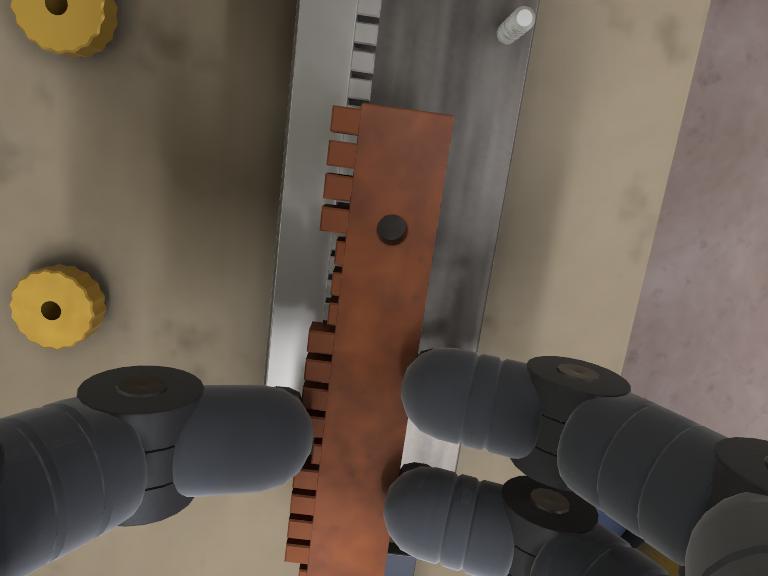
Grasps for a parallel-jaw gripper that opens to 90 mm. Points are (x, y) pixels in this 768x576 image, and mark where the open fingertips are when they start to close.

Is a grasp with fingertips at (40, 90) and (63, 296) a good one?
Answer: No

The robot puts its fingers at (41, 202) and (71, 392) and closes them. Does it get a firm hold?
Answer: Yes

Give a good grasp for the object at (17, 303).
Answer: [[28, 236], [107, 362]]

